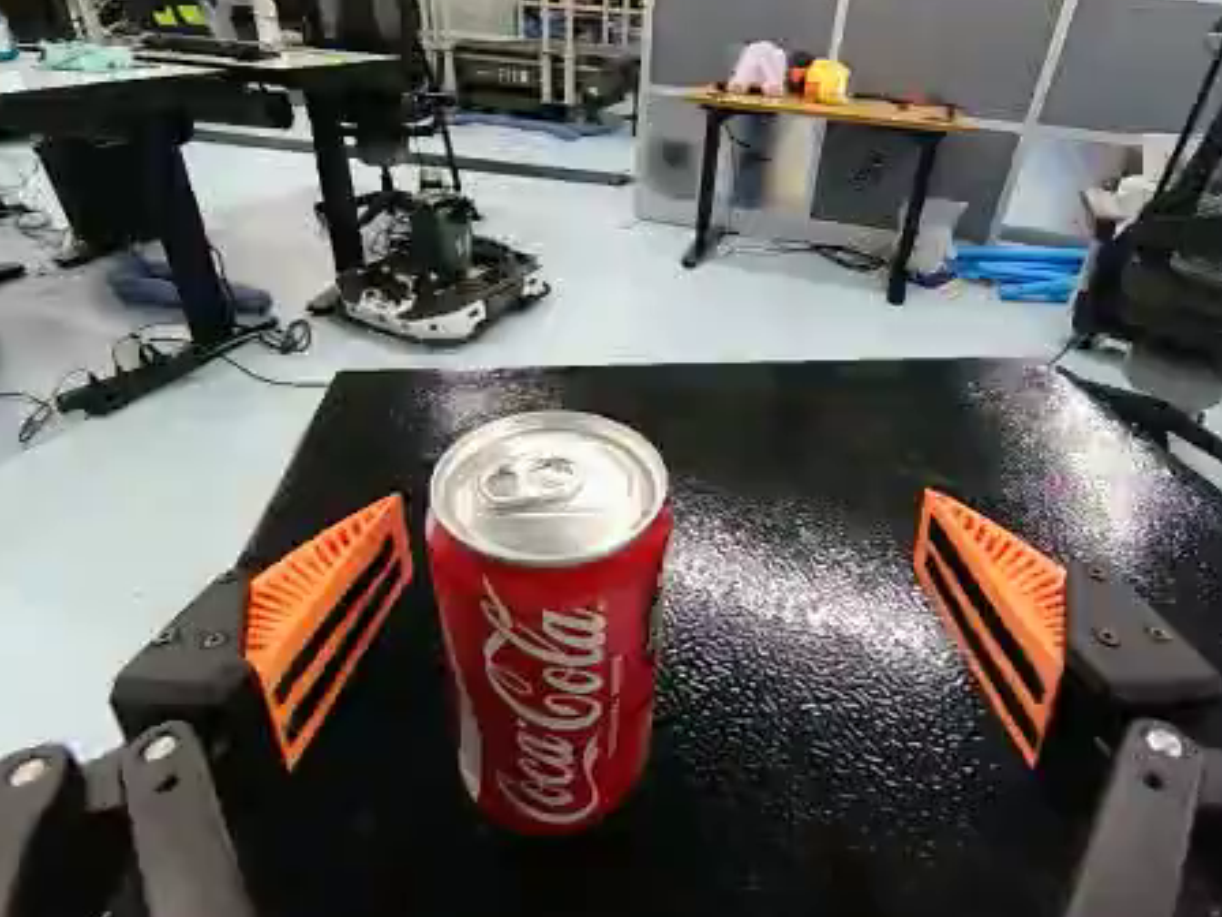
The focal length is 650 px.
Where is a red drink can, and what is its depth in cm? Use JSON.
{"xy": [552, 629], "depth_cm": 14.7}
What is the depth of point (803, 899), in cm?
17.1
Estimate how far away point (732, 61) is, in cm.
289.5
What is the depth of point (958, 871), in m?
0.179
